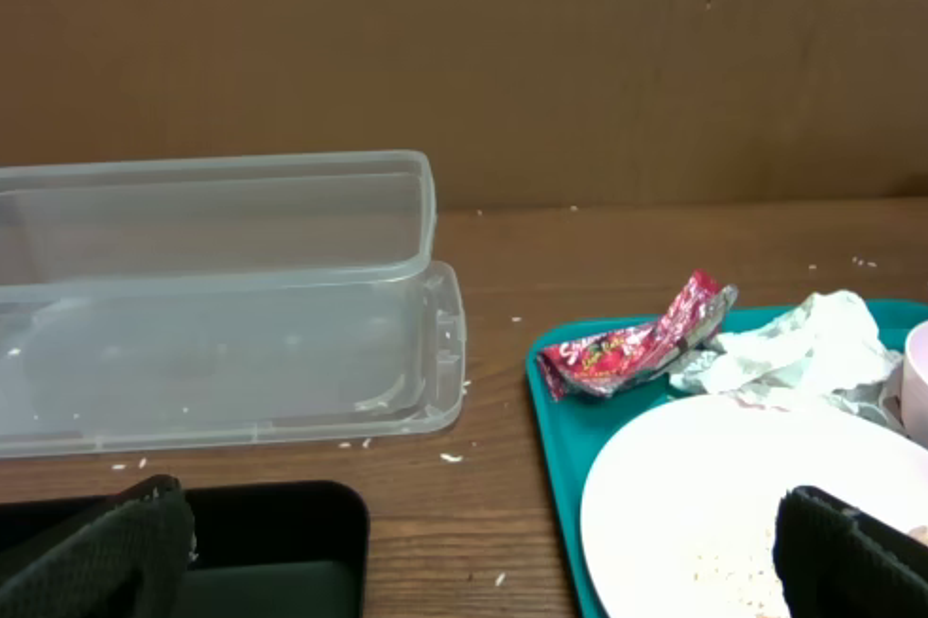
**Question:** Which of left or right would make the claim 'the red snack wrapper isn't on the gripper's ___' a lie, judging by the camera view?
**Answer:** Right

**Question:** Which sideways error, right or left from the camera's view, does the red snack wrapper have when the gripper is the reference?
**Answer:** Right

